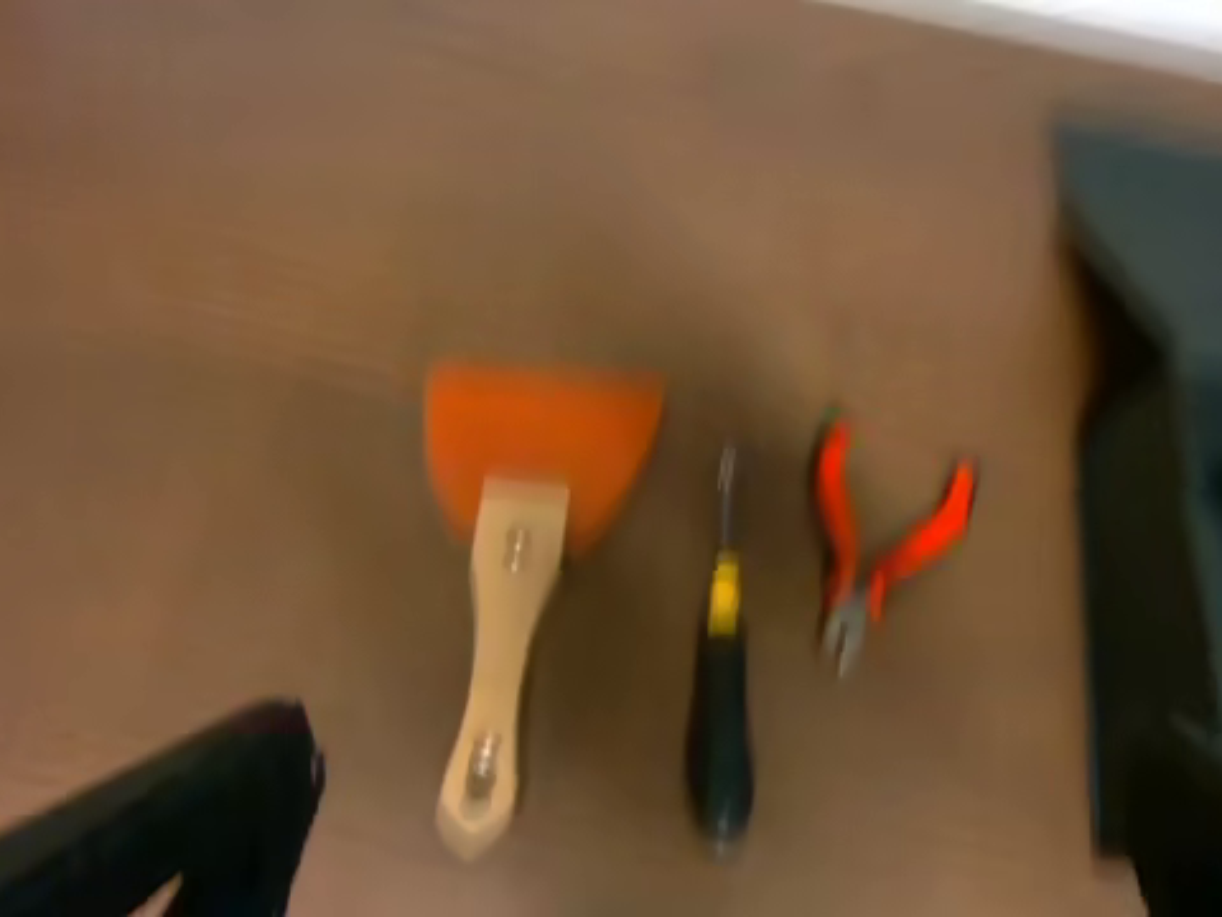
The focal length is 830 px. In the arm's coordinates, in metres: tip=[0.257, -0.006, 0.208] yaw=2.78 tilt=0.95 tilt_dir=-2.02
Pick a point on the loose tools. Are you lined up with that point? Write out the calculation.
Loose tools: at (719, 739)
Going straight down, the gripper lands at: (638, 851)
Gap right in the picture ≈ 0.026 m
Gap up in the picture ≈ 0.036 m
Picture right, in the arm's axes = (cos(yaw), sin(yaw)) = (cos(2.78), sin(2.78)) = (-0.935, 0.354)
Picture up, in the arm's axes = (-sin(yaw), cos(yaw)) = (-0.354, -0.935)
Move = gap right * picture right + gap up * picture up = 0.026 * (-0.935, 0.354) + 0.036 * (-0.354, -0.935) = (-0.037, -0.024) m
Goal = tip + move = (0.257, -0.006) + (-0.037, -0.024) = (0.220, -0.030) m
Length of the move = sqrt((-0.037)^2 + (-0.024)^2) = 0.044 m
Lined up (within 0.02 m)? 0.044 >= 0.02, so no
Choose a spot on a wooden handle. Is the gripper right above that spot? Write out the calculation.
Wooden handle: at (528, 551)
Going straight down, the gripper lands at: (638, 851)
Gap right in the picture ≈ -0.049 m
Gap up in the picture ≈ 0.104 m
Picture right, in the arm's axes = (cos(yaw), sin(yaw)) = (cos(2.78), sin(2.78)) = (-0.935, 0.354)
Picture up, in the arm's axes = (-sin(yaw), cos(yaw)) = (-0.354, -0.935)
Move = gap right * picture right + gap up * picture up = -0.049 * (-0.935, 0.354) + 0.104 * (-0.354, -0.935) = (0.009, -0.115) m
Goal = tip + move = (0.257, -0.006) + (0.009, -0.115) = (0.266, -0.121) m
Length of the move = sqrt(0.009^2 + (-0.115)^2) = 0.115 m
Lined up (within 0.02 m)? 0.115 >= 0.02, so no
